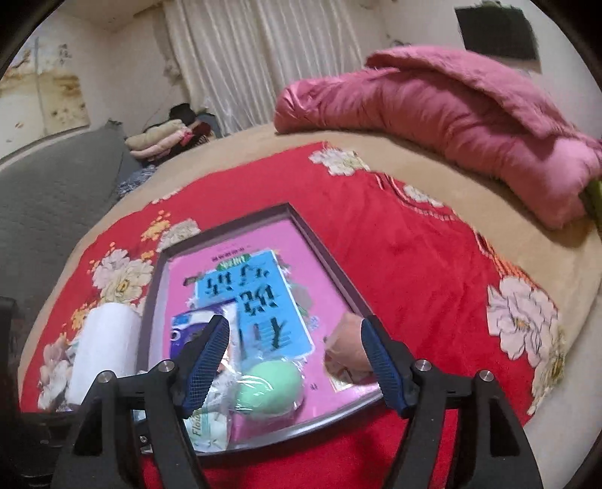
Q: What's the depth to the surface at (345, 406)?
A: about 147 millimeters
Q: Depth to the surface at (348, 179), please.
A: about 438 millimeters
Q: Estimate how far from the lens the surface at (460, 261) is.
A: about 223 millimeters
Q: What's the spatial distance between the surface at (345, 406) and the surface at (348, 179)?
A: about 401 millimeters
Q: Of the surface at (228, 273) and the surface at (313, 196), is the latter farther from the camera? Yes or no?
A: yes
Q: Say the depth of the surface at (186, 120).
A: about 1891 millimeters
